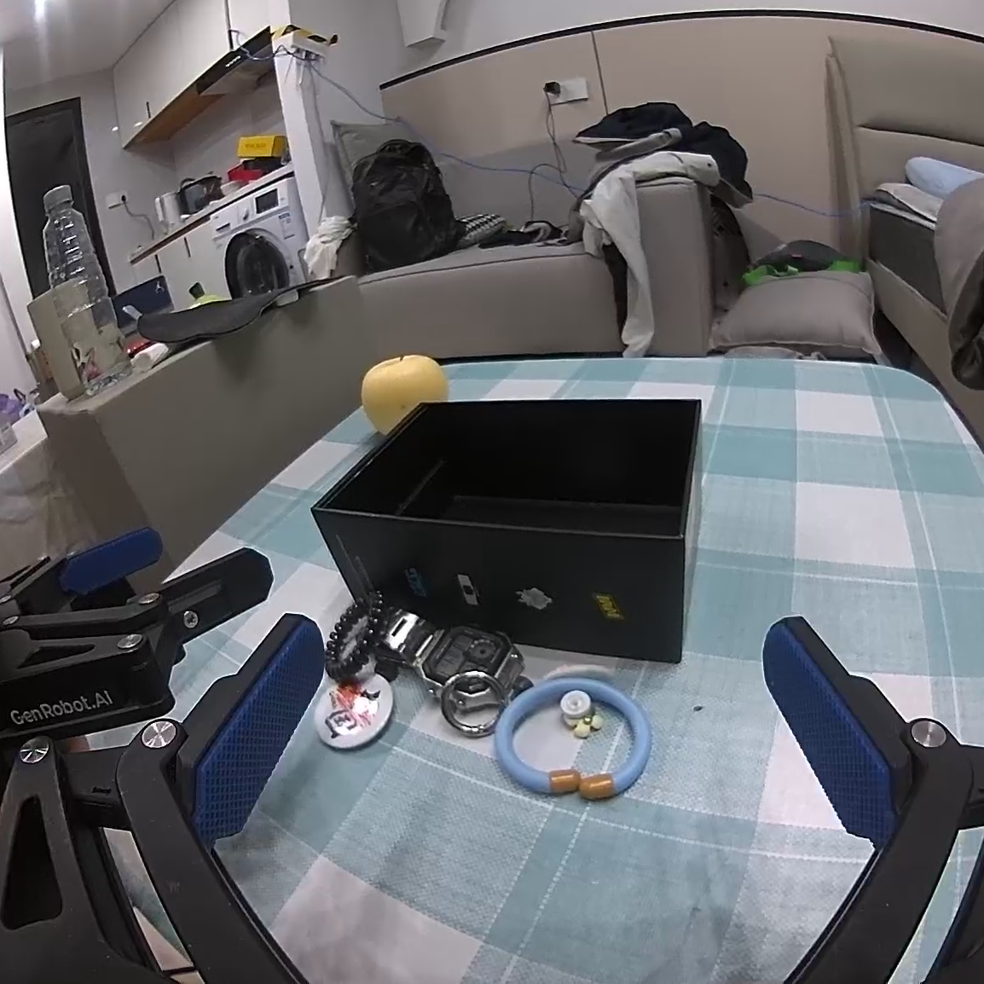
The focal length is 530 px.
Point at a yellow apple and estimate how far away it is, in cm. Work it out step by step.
Location: (396, 385)
Edges: (364, 408), (440, 366)
Size in pixels = sqrt((440 - 364)**2 + (408 - 366)**2) = 87 px
Real size ~ 7.3 cm
Distance = focal length * real size / size in pixels = 530 * 7.3 / 87 = 44.5 cm
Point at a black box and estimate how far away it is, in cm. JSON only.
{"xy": [462, 489], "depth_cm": 35.2}
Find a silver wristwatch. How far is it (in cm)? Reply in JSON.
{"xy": [467, 666], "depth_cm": 21.8}
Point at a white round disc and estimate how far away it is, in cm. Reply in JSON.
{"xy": [353, 716], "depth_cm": 20.5}
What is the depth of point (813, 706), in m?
0.081
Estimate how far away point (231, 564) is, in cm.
14.2
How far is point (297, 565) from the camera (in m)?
0.319
